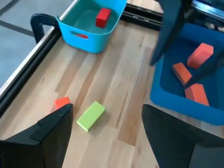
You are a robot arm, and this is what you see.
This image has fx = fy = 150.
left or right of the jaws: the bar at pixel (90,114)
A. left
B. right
A
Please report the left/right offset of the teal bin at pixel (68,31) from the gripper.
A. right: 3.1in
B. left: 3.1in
B
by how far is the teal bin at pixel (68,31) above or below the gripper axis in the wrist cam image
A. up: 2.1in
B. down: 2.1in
A
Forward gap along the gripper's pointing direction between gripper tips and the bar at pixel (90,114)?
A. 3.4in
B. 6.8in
B
